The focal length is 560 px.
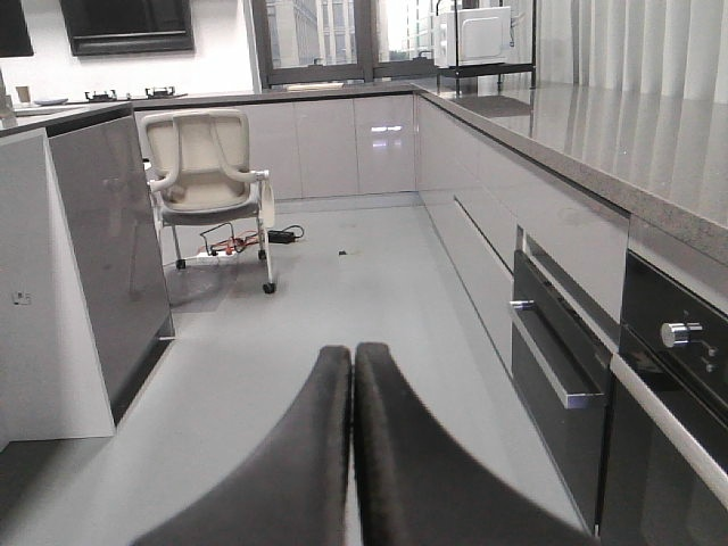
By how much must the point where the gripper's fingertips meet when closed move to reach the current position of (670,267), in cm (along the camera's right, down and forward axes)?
(41.1, -0.5, 60.9)

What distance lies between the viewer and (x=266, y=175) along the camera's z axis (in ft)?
8.051

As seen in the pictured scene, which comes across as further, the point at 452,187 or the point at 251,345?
the point at 452,187

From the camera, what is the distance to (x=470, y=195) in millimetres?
2042

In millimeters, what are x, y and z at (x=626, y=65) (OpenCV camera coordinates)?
(1030, -687, 2121)

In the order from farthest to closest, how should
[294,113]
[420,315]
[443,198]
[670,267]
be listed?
1. [294,113]
2. [443,198]
3. [420,315]
4. [670,267]

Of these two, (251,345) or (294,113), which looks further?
(294,113)

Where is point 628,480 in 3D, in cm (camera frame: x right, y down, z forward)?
(44.9, 37.5, 91.6)

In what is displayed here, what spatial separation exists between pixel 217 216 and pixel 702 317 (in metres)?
2.114

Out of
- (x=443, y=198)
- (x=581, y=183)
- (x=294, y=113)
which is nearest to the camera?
(x=581, y=183)

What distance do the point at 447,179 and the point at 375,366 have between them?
250.5 centimetres

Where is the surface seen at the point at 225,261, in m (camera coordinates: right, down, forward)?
(-0.689, 0.068, 3.095)

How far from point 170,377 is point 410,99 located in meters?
2.468

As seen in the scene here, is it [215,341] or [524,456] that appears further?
[215,341]

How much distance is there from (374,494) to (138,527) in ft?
4.876

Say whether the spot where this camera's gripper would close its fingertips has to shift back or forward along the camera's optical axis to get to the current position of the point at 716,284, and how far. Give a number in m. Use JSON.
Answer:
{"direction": "forward", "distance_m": 0.519}

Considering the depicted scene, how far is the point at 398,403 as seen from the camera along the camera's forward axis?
91 millimetres

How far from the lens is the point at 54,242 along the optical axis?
1498mm

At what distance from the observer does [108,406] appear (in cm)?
166.7

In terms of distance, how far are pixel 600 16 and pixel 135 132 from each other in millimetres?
1882

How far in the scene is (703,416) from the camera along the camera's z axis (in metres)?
0.682

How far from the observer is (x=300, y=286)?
268.0 cm

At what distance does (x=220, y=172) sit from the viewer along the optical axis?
2440mm

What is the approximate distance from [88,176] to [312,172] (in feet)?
7.592

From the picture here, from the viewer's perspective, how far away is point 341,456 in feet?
0.255

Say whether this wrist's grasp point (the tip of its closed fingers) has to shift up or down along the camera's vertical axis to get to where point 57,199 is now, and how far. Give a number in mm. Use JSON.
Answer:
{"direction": "up", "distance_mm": 157}

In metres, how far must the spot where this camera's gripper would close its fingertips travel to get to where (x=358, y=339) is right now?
2.045
